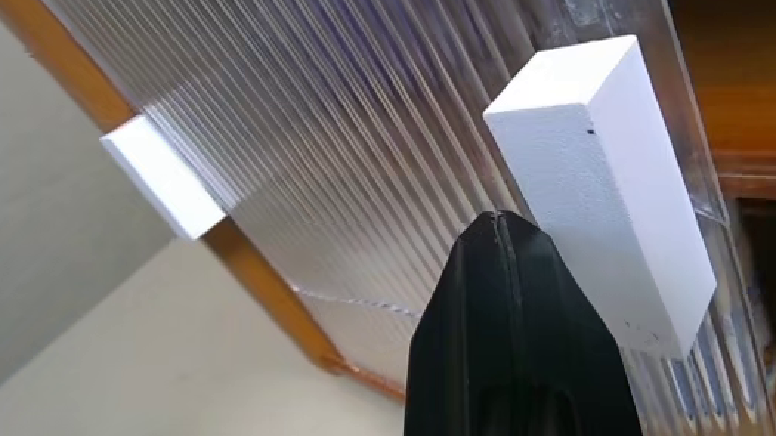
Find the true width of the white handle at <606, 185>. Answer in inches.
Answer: 0.9 inches.
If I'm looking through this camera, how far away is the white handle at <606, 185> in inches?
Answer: 3.3 inches.
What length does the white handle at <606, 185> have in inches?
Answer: 2.2 inches.
